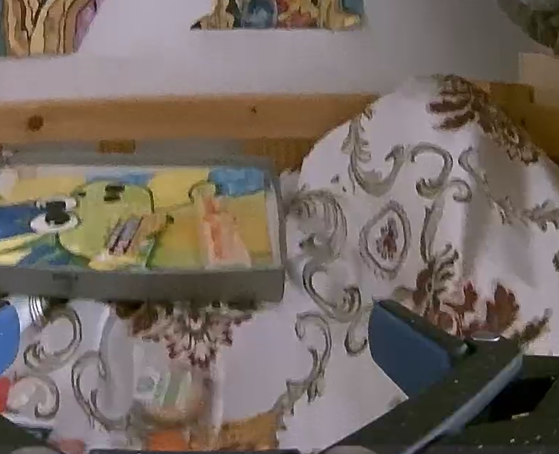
So how far away from us is the surface at (174, 121) in this picture? Answer in a sentence.
Answer: In this image, the depth of the surface at (174, 121) is roughly 25.9 in.
So how far away from us is the surface at (50, 328) in this picture? Answer in a sentence.
Answer: In this image, the depth of the surface at (50, 328) is roughly 16.2 in.
So how far away from us is the surface at (255, 32) in this picture? Answer in a sentence.
Answer: In this image, the depth of the surface at (255, 32) is roughly 27.6 in.
So how far away from us is the surface at (68, 404) in this picture? Answer in a sentence.
Answer: In this image, the depth of the surface at (68, 404) is roughly 14.4 in.
